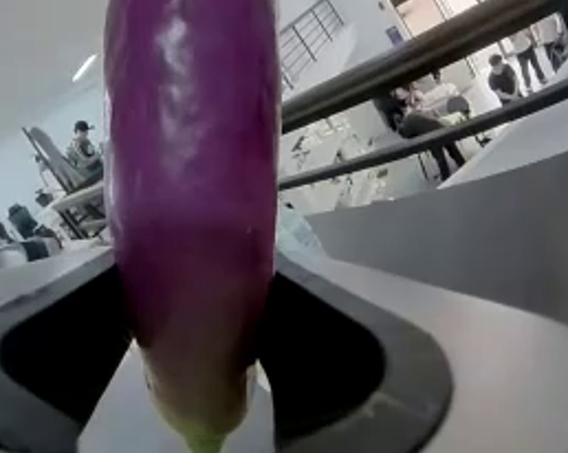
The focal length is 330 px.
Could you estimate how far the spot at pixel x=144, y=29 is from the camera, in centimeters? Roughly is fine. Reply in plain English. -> From the viewpoint of this photo, the spot at pixel x=144, y=29 is 5 cm away.
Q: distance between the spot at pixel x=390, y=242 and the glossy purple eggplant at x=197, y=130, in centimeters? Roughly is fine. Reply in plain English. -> From the spot at pixel x=390, y=242 to the glossy purple eggplant at x=197, y=130 it is 66 cm.
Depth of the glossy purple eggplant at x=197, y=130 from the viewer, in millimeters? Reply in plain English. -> The glossy purple eggplant at x=197, y=130 is at a depth of 63 mm.
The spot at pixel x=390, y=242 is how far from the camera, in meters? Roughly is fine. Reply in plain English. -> From the viewpoint of this photo, the spot at pixel x=390, y=242 is 0.68 m away.
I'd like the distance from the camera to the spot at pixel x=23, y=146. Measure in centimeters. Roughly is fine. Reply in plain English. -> The spot at pixel x=23, y=146 appears at a camera distance of 495 cm.
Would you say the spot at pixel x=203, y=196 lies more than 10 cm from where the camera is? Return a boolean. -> false
